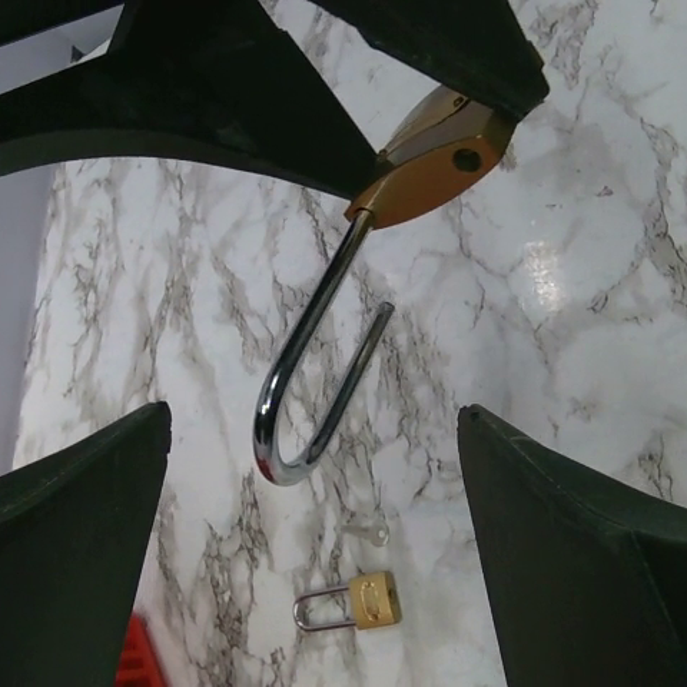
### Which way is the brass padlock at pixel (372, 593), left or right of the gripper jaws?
Right, I think.

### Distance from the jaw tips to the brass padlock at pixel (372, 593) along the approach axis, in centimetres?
About 2.2 centimetres along the axis.

